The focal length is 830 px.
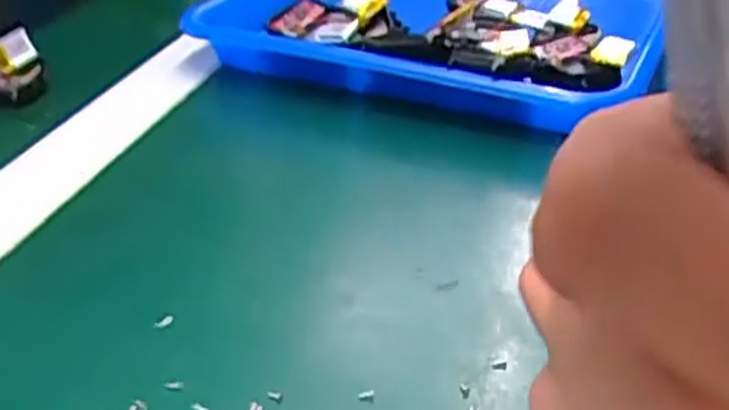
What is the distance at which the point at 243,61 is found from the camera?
1.525 ft

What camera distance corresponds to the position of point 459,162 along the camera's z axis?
0.40m

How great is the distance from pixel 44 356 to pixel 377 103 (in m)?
0.23

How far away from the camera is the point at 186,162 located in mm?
390

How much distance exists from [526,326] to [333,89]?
21.9cm

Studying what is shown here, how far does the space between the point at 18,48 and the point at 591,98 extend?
30.9 centimetres

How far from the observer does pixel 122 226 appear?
0.34 meters

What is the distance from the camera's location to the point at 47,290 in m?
0.30

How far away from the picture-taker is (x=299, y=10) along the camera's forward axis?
47.1 centimetres

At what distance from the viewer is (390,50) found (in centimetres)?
41.8

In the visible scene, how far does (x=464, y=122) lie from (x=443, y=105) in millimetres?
14

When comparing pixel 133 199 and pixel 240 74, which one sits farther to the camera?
pixel 240 74

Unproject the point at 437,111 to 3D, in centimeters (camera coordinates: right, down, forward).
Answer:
(3.7, -4.7, 42.0)

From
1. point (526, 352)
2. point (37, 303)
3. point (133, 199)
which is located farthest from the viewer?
point (133, 199)

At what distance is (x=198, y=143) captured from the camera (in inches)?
16.07

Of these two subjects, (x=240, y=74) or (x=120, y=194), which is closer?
(x=120, y=194)

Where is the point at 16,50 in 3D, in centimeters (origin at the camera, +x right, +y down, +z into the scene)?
(-18.8, -8.4, 47.2)

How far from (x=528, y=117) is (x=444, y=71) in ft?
0.15

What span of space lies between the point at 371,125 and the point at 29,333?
0.21 meters

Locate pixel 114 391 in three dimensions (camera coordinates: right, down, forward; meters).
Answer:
(-0.073, 0.055, 0.251)

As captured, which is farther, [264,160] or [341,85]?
[341,85]

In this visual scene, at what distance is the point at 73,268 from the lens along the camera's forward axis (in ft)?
1.04

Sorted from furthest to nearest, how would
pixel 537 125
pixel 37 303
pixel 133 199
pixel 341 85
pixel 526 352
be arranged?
1. pixel 341 85
2. pixel 537 125
3. pixel 133 199
4. pixel 37 303
5. pixel 526 352
